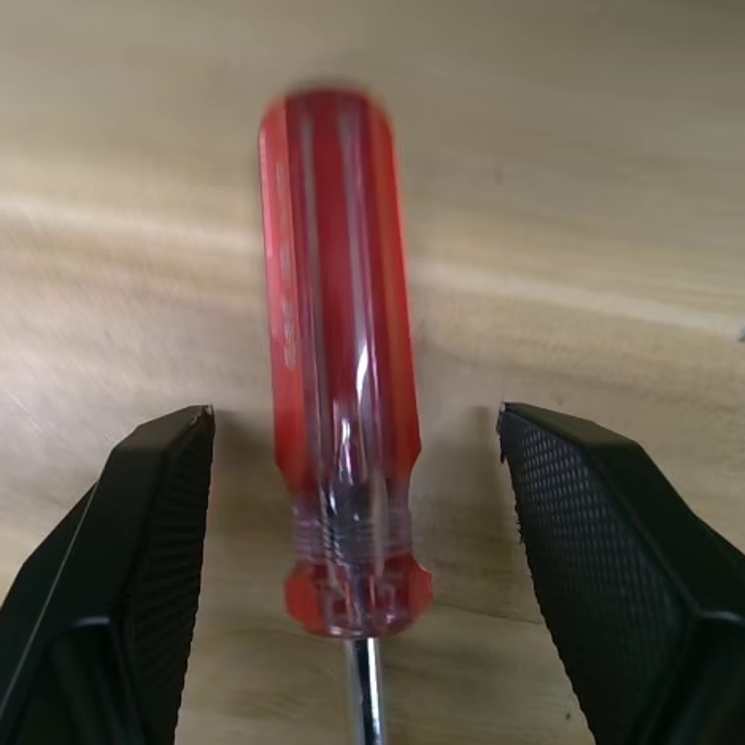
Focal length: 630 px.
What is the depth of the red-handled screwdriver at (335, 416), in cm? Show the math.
Actual size ≈ 2.2 cm
Endpoints: (276, 420), (417, 411)
Apparent size = √((417 − 276)² + (420 − 411)²) = 141 px
Distance from the camera = focal length × actual size / apparent size = 630 × 2.2 / 141 = 9.8 cm
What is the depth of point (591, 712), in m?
0.073
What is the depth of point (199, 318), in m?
0.113
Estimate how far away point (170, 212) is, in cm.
11.5
